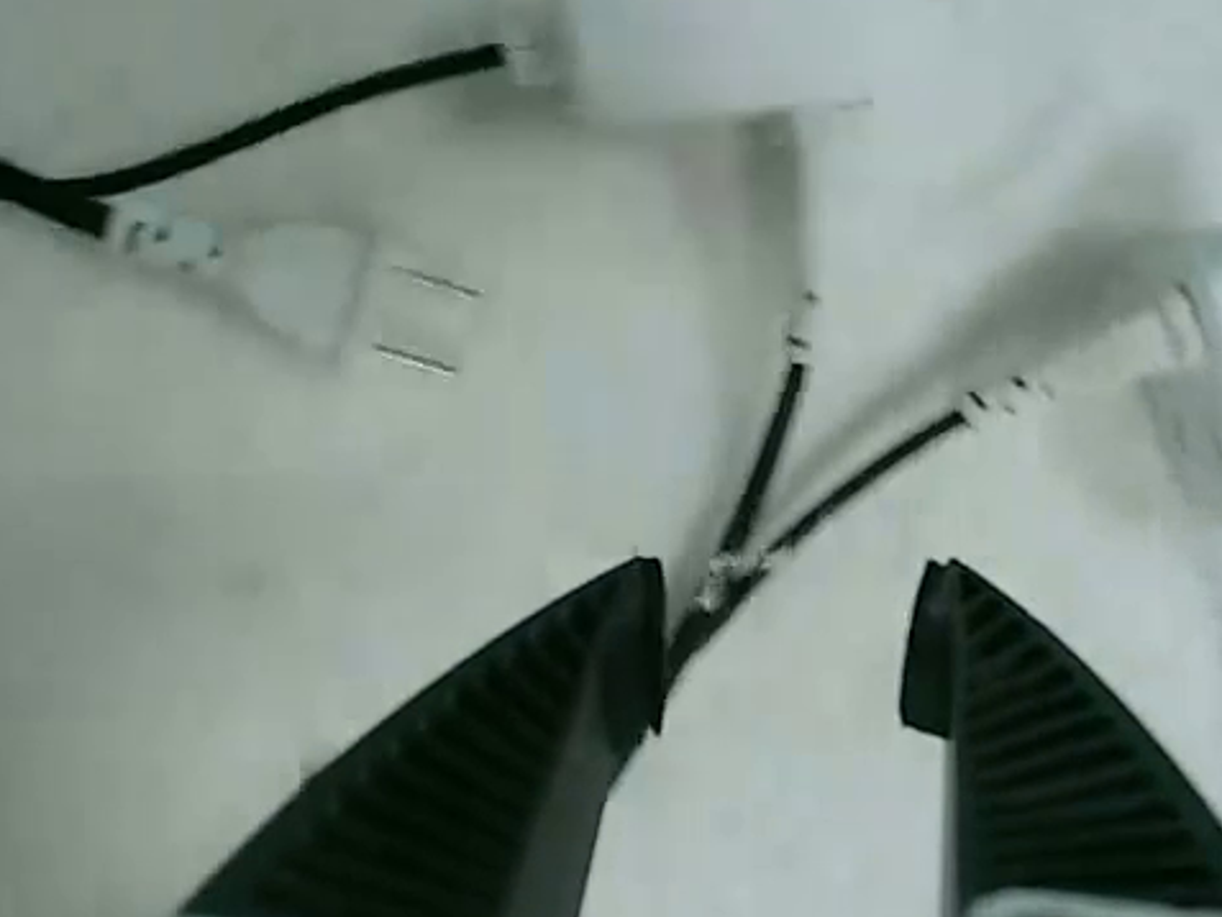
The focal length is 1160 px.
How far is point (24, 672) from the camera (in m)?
0.18
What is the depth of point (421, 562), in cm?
19.1
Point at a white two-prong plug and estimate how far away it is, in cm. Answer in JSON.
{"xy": [326, 290], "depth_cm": 18.4}
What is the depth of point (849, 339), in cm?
20.0
